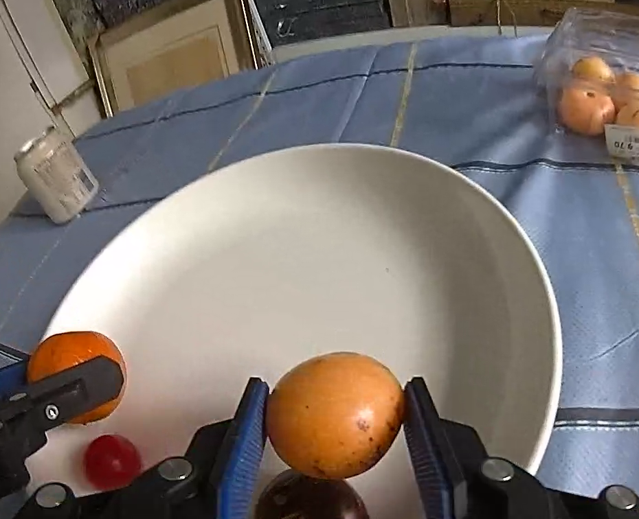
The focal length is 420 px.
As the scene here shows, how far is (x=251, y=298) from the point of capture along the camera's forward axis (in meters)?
0.22

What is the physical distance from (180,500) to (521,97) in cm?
34.1

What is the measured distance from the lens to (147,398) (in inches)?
7.58

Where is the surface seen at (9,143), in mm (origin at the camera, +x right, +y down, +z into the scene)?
(-1014, -398, 1073)

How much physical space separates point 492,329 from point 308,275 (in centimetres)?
9.9

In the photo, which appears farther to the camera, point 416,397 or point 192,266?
point 192,266

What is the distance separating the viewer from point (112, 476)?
14.1 cm

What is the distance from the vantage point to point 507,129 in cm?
26.7

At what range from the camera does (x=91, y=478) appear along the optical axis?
14.4 cm

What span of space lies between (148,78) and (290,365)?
53.34 inches

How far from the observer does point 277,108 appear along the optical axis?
0.39 metres

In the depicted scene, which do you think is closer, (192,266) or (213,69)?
(192,266)

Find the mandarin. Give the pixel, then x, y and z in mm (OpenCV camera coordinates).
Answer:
(77, 356), at (-104, 40, 156)

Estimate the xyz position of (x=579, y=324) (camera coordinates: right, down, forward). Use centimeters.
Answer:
(11.4, 2.7, 15.9)

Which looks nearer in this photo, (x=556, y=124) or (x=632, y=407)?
(x=632, y=407)

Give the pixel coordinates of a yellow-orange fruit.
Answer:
[334,418]

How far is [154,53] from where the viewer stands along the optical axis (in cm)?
117.0

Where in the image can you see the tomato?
(111,459)

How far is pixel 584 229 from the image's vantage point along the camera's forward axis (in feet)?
0.63

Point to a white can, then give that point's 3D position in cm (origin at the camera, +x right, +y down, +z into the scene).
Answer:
(56, 174), at (-25.3, -8.5, 34.5)

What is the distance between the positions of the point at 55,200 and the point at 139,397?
26.9 centimetres
